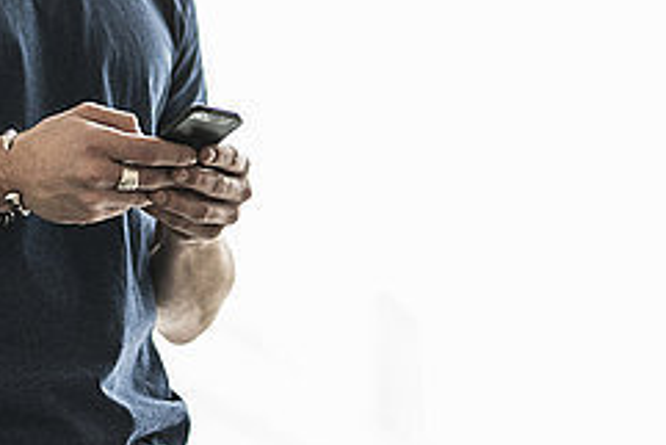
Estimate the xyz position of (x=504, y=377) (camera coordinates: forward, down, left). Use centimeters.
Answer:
(236, 19, -21)

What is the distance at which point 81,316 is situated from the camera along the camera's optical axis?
68.7 inches

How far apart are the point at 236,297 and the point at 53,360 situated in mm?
702

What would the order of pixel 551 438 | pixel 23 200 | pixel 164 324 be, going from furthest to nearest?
pixel 551 438 > pixel 164 324 > pixel 23 200

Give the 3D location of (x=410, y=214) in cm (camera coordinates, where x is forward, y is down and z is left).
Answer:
(242, -1, -10)

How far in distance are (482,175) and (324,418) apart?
1.21ft

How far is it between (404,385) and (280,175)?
1.02ft

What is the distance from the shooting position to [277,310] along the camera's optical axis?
2.40 metres

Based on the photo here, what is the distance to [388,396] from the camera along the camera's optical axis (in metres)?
2.38

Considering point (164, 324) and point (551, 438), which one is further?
point (551, 438)

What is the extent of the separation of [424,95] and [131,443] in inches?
33.8

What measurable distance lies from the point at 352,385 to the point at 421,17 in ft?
1.61

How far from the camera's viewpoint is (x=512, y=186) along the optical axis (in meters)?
2.42

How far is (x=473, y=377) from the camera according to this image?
7.76 feet

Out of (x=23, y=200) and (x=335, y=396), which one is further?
(x=335, y=396)

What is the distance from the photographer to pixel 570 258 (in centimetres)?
240

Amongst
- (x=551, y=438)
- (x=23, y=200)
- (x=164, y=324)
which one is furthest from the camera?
(x=551, y=438)

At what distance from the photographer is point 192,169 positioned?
168 centimetres

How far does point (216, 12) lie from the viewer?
246cm

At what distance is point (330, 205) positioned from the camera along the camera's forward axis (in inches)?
95.3

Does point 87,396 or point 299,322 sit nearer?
point 87,396

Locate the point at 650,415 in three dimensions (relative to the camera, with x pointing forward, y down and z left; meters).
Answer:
(2.35, 0.24, -0.39)

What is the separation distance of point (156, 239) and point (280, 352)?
20.5 inches
